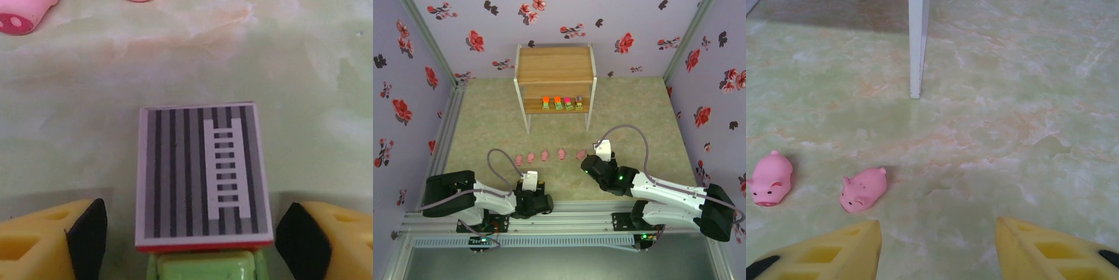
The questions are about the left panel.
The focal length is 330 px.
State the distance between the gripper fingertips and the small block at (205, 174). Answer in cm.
3.3cm.
